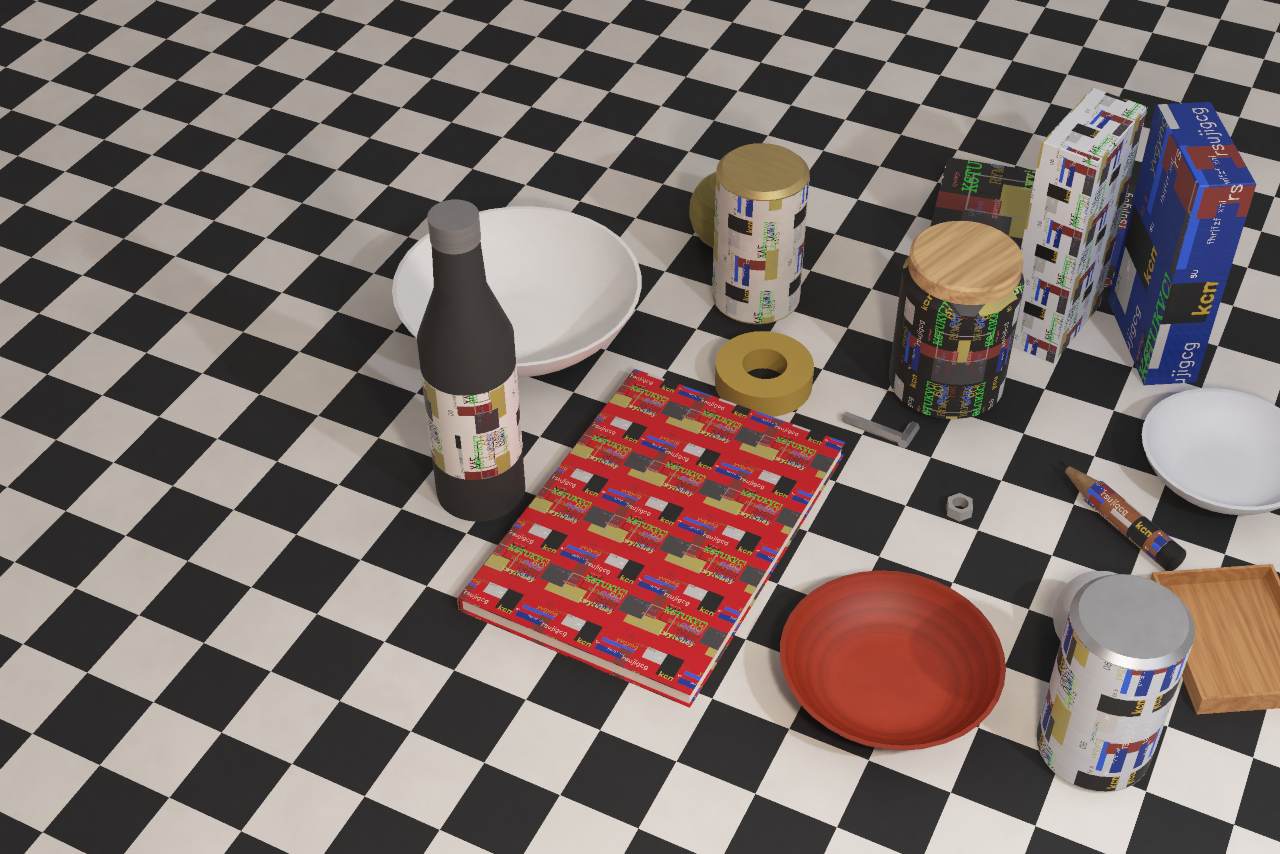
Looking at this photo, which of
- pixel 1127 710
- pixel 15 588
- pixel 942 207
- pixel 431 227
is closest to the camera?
pixel 1127 710

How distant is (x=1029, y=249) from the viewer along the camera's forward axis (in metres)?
1.192

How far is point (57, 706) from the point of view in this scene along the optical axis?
102.9 cm

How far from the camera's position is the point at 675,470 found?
114.9cm

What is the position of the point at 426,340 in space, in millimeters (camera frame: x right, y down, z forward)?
(-130, -53, 1042)

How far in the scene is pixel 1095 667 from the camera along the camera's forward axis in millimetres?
911

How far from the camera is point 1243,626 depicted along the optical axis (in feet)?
3.493

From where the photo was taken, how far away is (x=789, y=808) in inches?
38.43

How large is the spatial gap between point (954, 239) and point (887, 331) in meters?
0.131

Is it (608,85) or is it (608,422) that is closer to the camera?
(608,422)

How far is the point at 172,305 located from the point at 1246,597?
0.791 m

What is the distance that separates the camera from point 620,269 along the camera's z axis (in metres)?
1.268

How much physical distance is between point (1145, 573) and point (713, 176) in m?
0.445

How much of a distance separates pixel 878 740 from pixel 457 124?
2.314 feet

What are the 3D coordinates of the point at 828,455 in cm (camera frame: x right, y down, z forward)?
(12.7, 1.9, 115.8)

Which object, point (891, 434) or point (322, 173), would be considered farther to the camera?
point (322, 173)

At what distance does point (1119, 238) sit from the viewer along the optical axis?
1329 millimetres
